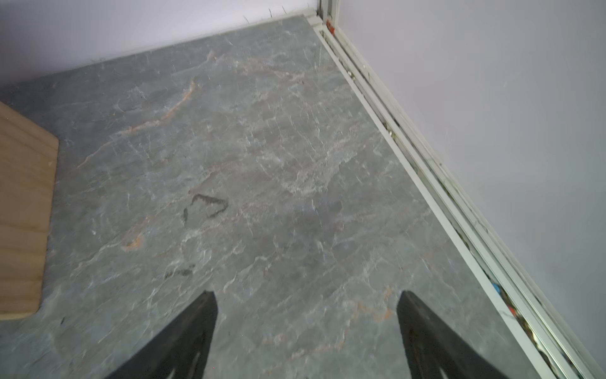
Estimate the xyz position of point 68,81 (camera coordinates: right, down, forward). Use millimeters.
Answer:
(-358, -142, 318)

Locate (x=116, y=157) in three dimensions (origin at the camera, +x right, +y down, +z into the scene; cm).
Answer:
(-23.4, -2.9, 26.1)

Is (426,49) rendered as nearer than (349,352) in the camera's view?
No

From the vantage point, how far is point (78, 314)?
0.631ft

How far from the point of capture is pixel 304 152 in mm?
267

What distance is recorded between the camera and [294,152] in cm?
26.7

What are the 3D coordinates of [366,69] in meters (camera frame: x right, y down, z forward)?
(0.105, -0.185, 0.371)

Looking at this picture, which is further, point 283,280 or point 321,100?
point 321,100

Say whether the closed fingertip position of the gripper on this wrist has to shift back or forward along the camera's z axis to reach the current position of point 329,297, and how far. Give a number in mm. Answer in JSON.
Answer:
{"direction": "forward", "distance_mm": 105}

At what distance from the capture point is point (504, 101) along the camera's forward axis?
20.7 centimetres

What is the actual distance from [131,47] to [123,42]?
10 millimetres

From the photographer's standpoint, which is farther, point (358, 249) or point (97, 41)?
point (97, 41)

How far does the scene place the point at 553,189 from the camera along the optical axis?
196mm

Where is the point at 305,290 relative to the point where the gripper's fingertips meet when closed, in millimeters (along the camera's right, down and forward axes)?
(1, 45, 107)

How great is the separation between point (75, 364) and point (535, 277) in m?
0.442

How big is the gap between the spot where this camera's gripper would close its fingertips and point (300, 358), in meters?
0.123

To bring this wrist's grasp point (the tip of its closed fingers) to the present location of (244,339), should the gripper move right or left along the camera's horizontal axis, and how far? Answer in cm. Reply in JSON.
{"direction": "left", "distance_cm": 5.3}

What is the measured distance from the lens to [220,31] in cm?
38.0

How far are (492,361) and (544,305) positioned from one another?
90mm

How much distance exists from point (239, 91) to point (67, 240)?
25.2cm

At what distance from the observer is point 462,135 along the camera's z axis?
257mm

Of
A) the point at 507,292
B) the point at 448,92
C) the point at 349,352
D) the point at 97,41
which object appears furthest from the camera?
the point at 97,41

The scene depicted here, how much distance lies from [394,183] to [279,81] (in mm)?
215

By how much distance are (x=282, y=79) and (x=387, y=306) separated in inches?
11.95

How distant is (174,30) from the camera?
36.0 centimetres

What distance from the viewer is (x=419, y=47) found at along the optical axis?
27.7cm

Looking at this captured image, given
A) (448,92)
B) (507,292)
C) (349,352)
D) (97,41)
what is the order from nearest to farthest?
(349,352) < (507,292) < (448,92) < (97,41)
